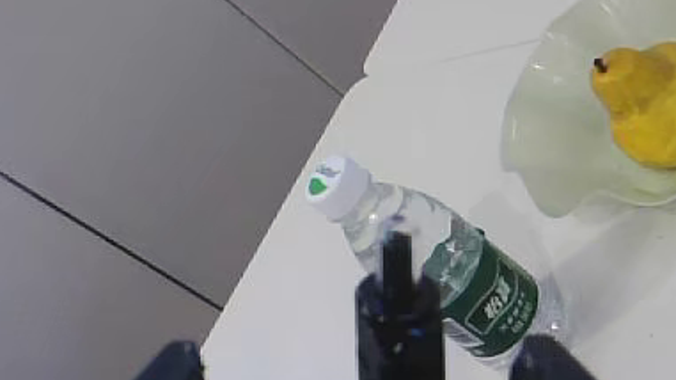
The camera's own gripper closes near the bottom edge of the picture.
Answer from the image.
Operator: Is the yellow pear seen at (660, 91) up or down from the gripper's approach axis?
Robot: Down
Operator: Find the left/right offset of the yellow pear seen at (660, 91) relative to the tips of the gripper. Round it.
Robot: Right 18 cm
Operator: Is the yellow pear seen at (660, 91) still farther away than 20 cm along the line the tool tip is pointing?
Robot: Yes
